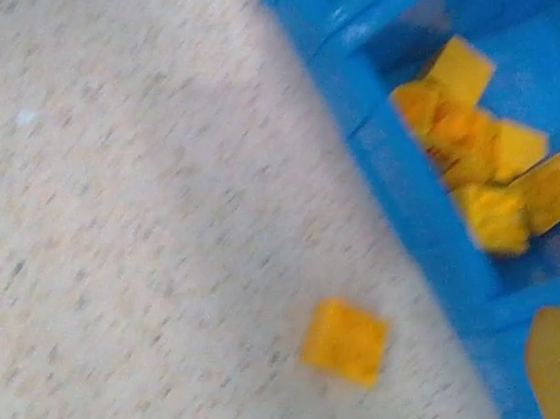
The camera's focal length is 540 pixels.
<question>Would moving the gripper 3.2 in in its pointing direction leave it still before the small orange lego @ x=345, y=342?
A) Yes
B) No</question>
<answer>A)</answer>
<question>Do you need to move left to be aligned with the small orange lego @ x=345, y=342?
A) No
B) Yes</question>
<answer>A)</answer>
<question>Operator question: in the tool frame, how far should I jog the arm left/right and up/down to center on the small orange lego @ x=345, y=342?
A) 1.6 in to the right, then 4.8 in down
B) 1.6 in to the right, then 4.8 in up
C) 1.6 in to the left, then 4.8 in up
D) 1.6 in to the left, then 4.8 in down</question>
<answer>A)</answer>
